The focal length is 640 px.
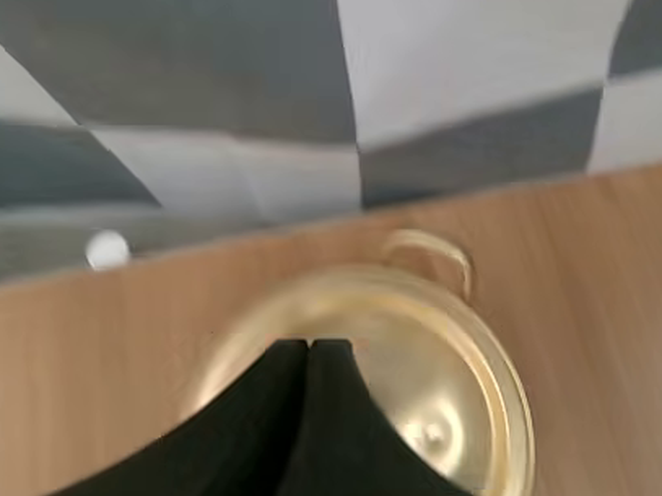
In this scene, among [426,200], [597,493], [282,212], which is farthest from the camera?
[282,212]

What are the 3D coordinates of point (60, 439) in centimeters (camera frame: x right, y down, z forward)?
(-16.1, 11.4, 40.0)

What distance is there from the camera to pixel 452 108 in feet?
1.175

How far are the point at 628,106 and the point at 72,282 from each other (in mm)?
378

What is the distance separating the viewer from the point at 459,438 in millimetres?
318

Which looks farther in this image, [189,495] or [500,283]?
[500,283]

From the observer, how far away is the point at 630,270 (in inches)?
15.84

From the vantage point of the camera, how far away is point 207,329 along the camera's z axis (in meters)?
0.413

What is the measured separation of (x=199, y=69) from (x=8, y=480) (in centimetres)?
26.8

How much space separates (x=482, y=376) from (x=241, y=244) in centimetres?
18.5

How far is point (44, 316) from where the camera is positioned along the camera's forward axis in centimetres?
42.5

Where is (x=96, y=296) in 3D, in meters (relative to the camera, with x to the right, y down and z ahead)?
(-0.151, 0.031, 0.427)

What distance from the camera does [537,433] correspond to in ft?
1.234

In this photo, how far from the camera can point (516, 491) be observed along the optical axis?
30.4 centimetres

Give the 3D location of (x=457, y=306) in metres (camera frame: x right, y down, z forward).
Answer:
(0.067, 0.031, 0.334)

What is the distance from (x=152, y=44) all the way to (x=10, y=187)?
0.226m

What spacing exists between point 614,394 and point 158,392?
0.278 m

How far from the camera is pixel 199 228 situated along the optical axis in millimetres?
530

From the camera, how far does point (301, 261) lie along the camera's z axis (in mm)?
423

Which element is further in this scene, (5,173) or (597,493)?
(5,173)

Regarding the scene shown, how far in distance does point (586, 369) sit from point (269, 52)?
0.873ft

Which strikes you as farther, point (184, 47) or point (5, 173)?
point (5, 173)

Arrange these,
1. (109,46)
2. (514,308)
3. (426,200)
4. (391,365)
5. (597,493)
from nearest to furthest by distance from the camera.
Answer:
(109,46) < (391,365) < (597,493) < (514,308) < (426,200)
